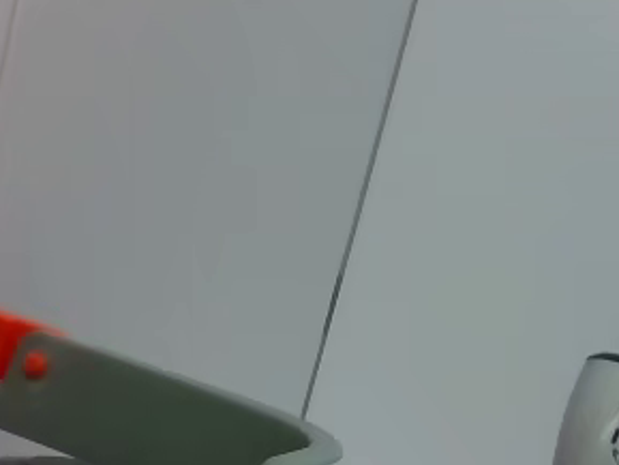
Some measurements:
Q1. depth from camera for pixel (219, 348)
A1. The camera is 814 mm from pixel (219, 348).

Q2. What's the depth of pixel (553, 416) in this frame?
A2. About 863 mm.

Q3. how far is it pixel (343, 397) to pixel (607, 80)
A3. Best guess: 280 mm.

